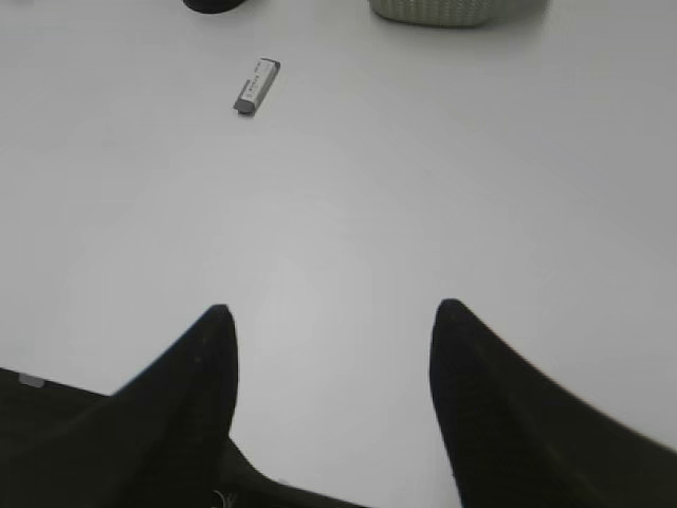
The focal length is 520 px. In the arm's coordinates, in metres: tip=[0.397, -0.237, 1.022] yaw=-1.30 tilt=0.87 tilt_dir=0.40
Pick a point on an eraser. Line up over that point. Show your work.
Eraser: pixel (256, 86)
Where the gripper would land: (383, 427)
Gap right in the image ≈ -0.095 m
Gap up in the image ≈ 0.278 m
Image right, in the arm's axes = (cos(yaw), sin(yaw)) = (cos(-1.30), sin(-1.30)) = (0.267, -0.964)
Image up, in the arm's axes = (-sin(yaw), cos(yaw)) = (0.964, 0.267)
Move = gap right × image right + gap up × image up = -0.095 × (0.267, -0.964) + 0.278 × (0.964, 0.267) = (0.243, 0.166) m
New position = tip + move = (0.397, -0.237) + (0.243, 0.166) = (0.640, -0.071) m
Length of the move = √(0.243² + 0.166²) = 0.294 m
Lined up before moving (within 0.02 m)? 0.294 ≥ 0.02, so no
